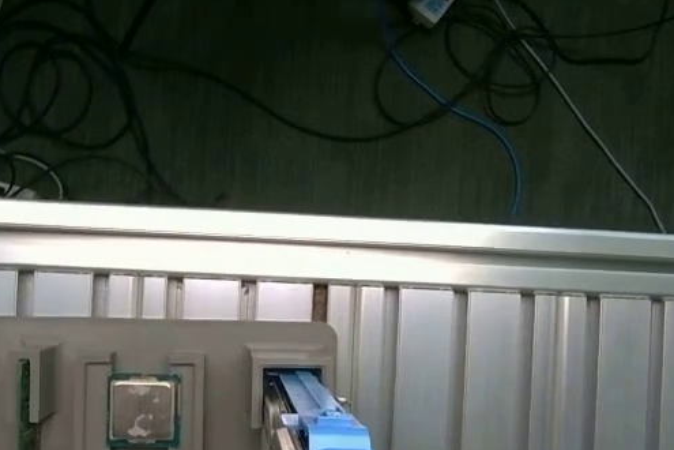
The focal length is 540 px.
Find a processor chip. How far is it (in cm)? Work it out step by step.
Location: (142, 415)
Endpoints: (142, 444), (144, 375)
Span in the image = sqrt((144 - 142)^2 + (444 - 375)^2) = 69 px
True span ≈ 3.5 cm
Depth = focal length * true span / span in the image = 540 * 3.5 / 69 = 27.4 cm
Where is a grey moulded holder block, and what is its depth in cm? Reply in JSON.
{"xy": [266, 355], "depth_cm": 26.1}
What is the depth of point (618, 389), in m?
0.307
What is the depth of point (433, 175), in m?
1.126
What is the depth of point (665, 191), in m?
1.170
